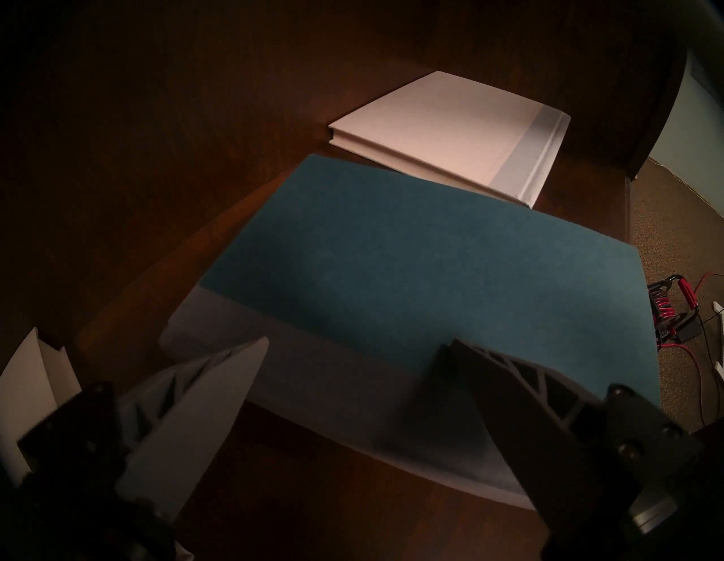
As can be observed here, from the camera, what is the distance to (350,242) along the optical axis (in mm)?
146

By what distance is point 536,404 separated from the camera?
65mm

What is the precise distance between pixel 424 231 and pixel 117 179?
18.0 cm

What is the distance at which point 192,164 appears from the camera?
17.0 cm

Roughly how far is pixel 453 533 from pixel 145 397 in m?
0.13

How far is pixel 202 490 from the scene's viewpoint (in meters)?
0.11

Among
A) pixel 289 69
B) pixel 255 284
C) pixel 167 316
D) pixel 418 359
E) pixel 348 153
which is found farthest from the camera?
pixel 348 153

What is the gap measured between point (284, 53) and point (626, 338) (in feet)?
0.90

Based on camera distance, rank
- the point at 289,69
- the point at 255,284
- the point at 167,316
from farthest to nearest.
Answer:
1. the point at 289,69
2. the point at 167,316
3. the point at 255,284

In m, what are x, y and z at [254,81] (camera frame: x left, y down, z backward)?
(0.075, -0.140, -0.172)

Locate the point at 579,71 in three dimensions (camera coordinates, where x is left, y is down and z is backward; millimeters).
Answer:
(-258, -249, -249)

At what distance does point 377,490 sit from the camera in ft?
0.37

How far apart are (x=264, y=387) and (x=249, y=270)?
2.35 inches

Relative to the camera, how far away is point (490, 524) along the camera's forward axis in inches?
4.02

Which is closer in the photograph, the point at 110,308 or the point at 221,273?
the point at 221,273

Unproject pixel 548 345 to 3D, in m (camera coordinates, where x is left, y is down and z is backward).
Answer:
(-0.080, 0.027, -0.110)

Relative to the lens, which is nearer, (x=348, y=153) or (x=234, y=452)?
(x=234, y=452)

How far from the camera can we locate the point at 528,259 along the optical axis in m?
0.14

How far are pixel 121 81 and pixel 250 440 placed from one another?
195mm

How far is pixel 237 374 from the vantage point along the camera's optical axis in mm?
87

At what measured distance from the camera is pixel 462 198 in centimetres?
16.5

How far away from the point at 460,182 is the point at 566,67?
0.25m

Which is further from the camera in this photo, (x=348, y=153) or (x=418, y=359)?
(x=348, y=153)
